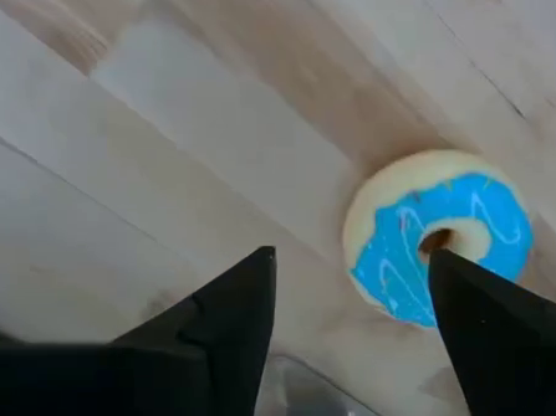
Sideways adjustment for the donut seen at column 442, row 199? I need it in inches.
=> 1.6 inches right.
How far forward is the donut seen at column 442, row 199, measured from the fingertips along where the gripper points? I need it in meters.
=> 0.056 meters.
